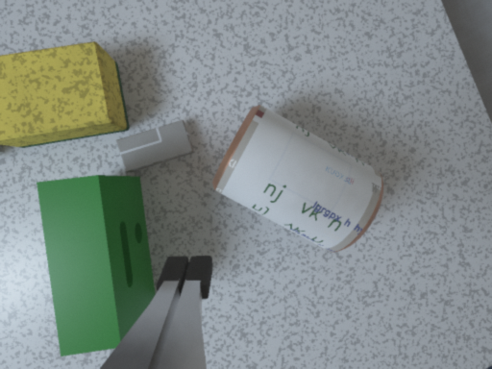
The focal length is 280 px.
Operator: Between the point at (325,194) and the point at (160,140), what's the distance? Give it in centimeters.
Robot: 14.3
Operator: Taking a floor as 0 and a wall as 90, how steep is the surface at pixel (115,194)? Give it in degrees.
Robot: 90
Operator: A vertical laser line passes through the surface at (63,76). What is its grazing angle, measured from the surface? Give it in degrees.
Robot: 90
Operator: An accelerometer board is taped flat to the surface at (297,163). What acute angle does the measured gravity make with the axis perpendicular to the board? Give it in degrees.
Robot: 9
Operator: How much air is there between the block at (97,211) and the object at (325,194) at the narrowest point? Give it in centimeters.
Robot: 6.6
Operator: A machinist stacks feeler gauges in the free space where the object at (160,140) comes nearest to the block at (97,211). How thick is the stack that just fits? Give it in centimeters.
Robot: 0.4
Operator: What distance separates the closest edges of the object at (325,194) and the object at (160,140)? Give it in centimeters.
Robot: 2.9
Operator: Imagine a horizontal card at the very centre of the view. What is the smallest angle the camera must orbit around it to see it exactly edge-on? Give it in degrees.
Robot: 87
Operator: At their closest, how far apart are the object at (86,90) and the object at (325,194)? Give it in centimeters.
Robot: 8.9
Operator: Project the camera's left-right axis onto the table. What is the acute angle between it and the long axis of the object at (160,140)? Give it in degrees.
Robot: 18
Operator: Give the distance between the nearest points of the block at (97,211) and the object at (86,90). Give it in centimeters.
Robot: 3.9
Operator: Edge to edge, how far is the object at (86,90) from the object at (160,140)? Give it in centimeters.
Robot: 0.7
